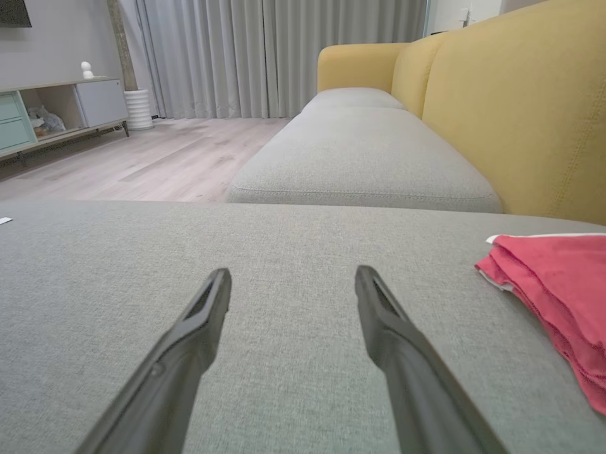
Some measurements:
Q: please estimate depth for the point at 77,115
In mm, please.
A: I'd say 2340 millimetres.
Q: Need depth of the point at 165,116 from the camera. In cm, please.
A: Estimated at 378.8 centimetres.
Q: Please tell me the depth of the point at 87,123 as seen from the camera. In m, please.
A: It's roughly 2.372 metres from the lens.
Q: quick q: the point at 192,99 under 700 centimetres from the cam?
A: Yes
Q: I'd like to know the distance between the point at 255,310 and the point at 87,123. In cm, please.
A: ~283.0 centimetres
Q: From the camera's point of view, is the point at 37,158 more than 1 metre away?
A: Yes
